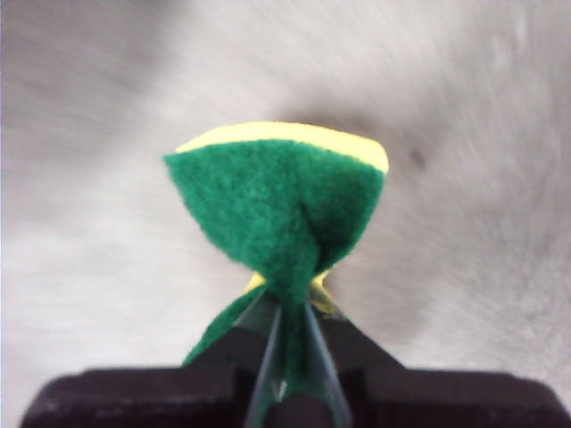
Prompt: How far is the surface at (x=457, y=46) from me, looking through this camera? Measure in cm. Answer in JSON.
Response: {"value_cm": 15}

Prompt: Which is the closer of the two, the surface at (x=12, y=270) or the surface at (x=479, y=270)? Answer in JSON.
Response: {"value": "surface at (x=479, y=270)"}

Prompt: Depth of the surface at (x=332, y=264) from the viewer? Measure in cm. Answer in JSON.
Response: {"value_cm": 13}

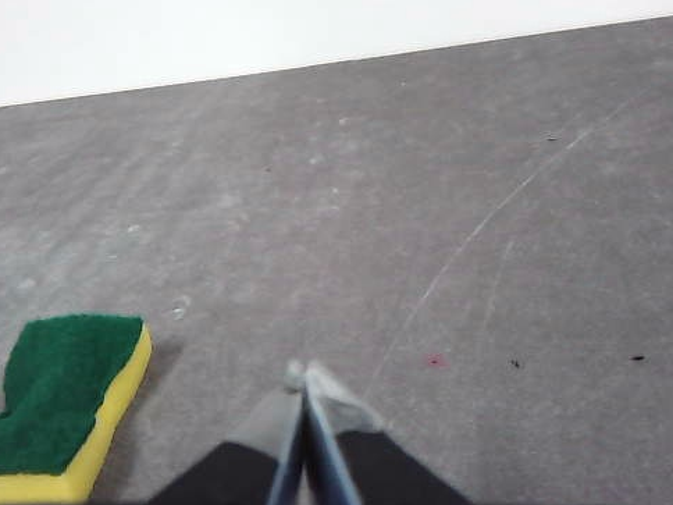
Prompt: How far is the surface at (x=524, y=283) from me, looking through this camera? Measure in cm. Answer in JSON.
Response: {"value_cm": 35}

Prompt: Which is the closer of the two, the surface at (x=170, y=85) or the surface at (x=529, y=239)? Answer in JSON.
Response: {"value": "surface at (x=529, y=239)"}

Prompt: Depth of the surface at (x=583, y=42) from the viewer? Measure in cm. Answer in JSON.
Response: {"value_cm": 67}

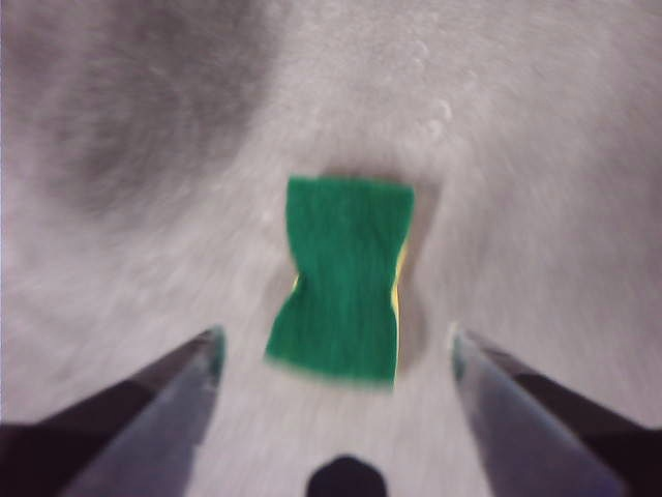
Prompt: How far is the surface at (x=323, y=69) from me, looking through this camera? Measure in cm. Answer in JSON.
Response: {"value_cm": 28}

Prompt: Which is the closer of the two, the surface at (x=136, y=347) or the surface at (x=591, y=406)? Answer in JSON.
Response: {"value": "surface at (x=591, y=406)"}

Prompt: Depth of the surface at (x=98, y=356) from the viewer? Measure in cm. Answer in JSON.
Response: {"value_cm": 29}

